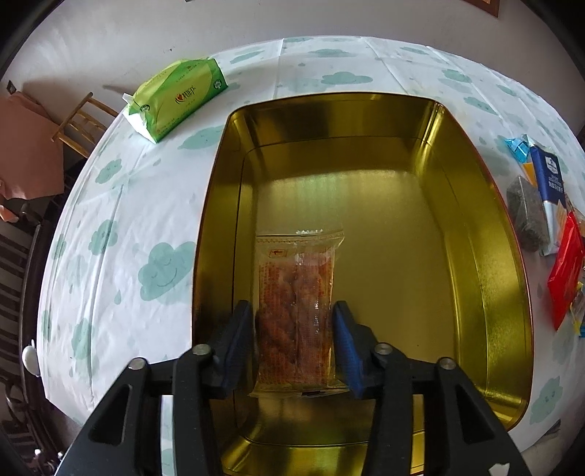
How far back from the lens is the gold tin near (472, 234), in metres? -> 0.126
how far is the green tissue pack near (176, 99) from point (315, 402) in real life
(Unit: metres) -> 0.335
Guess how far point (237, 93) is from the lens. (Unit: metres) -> 0.241
